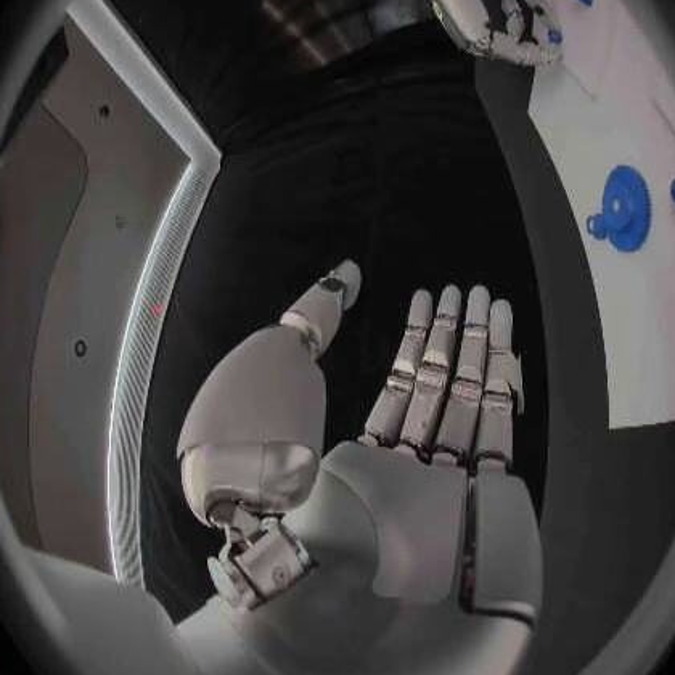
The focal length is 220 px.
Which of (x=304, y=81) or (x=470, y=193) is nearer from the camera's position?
(x=470, y=193)

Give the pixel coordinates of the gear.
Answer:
[622,201]

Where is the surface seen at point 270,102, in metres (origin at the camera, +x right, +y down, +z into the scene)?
(-0.473, -1.255, 1.096)

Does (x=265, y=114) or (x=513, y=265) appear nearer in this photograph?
(x=513, y=265)

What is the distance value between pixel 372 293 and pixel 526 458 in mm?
578

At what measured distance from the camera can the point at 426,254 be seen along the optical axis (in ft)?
2.088

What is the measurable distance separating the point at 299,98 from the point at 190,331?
132.1cm

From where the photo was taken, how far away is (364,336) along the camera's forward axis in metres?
0.663

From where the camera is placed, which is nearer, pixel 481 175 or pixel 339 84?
pixel 481 175

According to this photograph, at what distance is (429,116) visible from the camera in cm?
73.9

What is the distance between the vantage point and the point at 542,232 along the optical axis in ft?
0.717

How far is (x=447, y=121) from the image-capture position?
0.699 m

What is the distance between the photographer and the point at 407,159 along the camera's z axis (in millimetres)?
735

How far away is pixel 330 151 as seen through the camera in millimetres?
910

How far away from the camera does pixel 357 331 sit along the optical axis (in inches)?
26.52

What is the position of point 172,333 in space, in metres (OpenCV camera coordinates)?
(-0.995, -0.004, 1.111)

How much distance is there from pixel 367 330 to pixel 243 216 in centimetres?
88.1

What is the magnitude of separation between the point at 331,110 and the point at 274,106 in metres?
0.469
